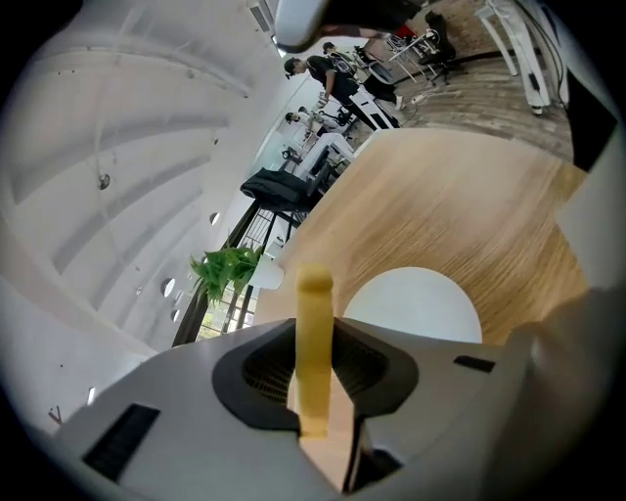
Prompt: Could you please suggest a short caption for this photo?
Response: Gripper holding a yellow object over a table

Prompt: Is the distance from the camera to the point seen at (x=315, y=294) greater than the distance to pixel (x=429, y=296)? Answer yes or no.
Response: No

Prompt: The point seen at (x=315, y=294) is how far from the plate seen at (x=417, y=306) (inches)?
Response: 4.5 in

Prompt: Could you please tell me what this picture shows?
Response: A gripper holds a yellow, stick-like object over a wooden table with a white round plate on it, with a potted plant and people in a bright room beyond.

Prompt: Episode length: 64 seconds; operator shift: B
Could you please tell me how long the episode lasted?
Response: 64 seconds

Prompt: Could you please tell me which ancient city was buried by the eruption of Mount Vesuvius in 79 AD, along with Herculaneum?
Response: Pompeii was buried by that eruption.

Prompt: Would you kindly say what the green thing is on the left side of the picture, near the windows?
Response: A potted plant

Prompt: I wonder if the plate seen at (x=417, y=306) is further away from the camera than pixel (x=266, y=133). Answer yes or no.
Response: No

